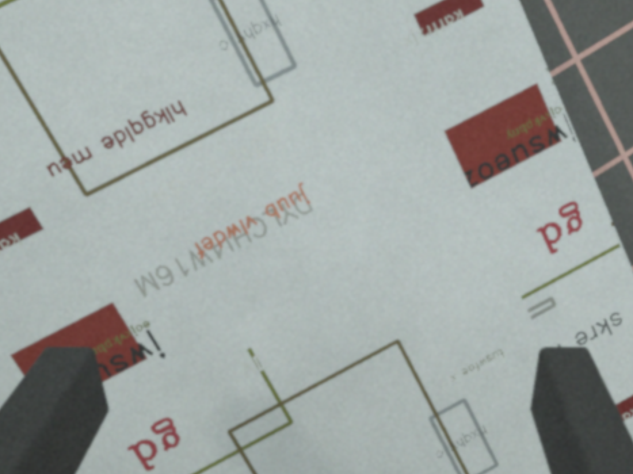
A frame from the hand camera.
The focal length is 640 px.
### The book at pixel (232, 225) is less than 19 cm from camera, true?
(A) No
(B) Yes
B

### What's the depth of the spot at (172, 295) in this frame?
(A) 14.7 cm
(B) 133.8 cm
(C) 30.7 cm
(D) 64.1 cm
A

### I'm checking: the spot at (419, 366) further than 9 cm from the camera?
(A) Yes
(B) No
A

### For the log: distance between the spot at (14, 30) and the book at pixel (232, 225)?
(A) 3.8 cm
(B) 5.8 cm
B

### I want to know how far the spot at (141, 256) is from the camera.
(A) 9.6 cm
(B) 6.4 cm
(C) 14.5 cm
C

